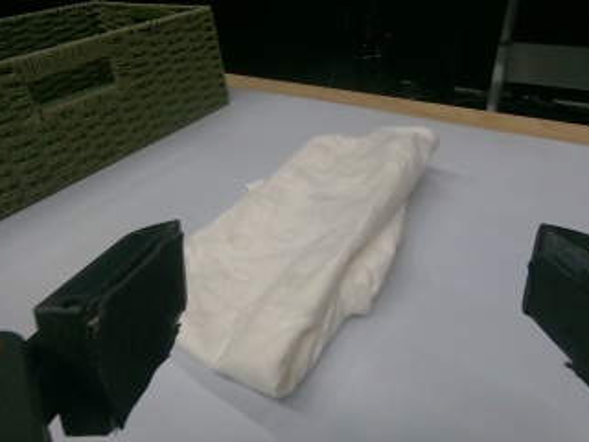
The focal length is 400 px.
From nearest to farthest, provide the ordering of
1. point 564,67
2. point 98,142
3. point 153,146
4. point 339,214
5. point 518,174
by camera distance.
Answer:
point 339,214 → point 518,174 → point 98,142 → point 153,146 → point 564,67

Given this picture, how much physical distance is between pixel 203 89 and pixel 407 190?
0.32 meters

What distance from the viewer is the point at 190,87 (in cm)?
48.8

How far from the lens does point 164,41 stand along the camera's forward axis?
17.47 inches

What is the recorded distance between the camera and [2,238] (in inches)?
13.56

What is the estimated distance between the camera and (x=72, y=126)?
1.285 ft

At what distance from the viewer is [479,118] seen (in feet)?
1.59

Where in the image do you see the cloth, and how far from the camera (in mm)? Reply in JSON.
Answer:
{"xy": [311, 240], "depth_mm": 267}

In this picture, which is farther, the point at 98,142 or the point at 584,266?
the point at 98,142

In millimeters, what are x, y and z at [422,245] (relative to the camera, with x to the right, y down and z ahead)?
(91, 18, 281)

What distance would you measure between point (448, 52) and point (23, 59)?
1719mm

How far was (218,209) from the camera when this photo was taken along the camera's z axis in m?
0.35

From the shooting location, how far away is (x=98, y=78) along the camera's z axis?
2.132ft

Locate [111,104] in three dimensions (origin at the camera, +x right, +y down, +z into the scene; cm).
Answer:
(-18.6, -11.9, 41.6)

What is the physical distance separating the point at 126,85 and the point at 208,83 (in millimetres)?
114

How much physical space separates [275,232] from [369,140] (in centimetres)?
13.1

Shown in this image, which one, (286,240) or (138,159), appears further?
(138,159)

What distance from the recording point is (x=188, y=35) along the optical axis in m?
0.47
